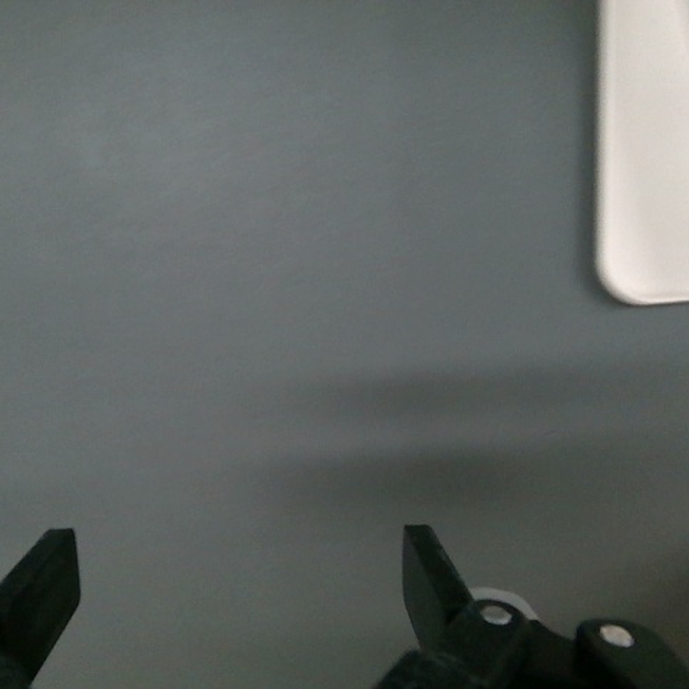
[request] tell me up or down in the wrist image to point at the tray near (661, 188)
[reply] Shift up.
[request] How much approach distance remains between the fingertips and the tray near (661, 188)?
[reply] Around 9.3 in to go.
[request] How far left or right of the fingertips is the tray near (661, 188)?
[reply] From here, 10.9 in to the right.
